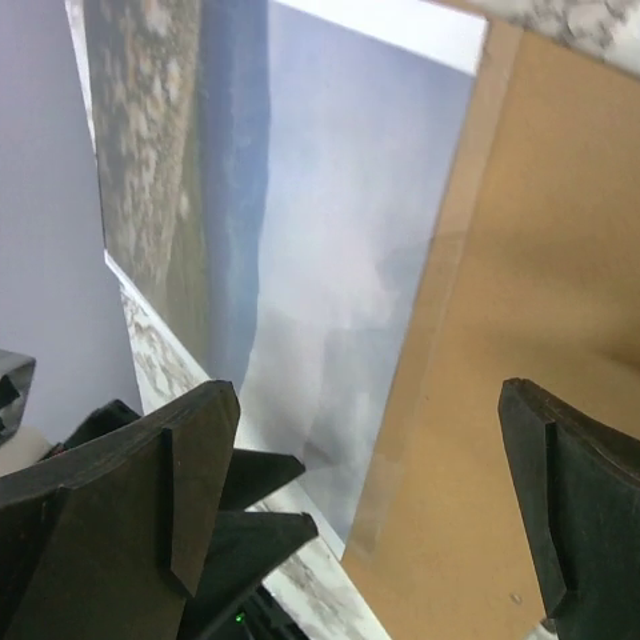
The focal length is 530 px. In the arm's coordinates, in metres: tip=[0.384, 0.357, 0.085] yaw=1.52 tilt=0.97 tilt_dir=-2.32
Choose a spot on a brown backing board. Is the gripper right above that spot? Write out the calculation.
Brown backing board: at (632, 254)
Where the gripper would land: (501, 340)
Gap right in the picture ≈ 0.041 m
Gap up in the picture ≈ 0.037 m
Picture right, in the arm's axes = (cos(yaw), sin(yaw)) = (cos(1.52), sin(1.52)) = (0.051, 0.999)
Picture up, in the arm's axes = (-sin(yaw), cos(yaw)) = (-0.999, 0.051)
Move = gap right · picture right + gap up · picture up = 0.041 · (0.051, 0.999) + 0.037 · (-0.999, 0.051) = (-0.035, 0.043) m
New position = tip + move = (0.384, 0.357) + (-0.035, 0.043) = (0.349, 0.400) m
Distance to move = √((-0.035)² + 0.043²) = 0.055 m
Lined up (within 0.02 m)? 0.055 ≥ 0.02, so no
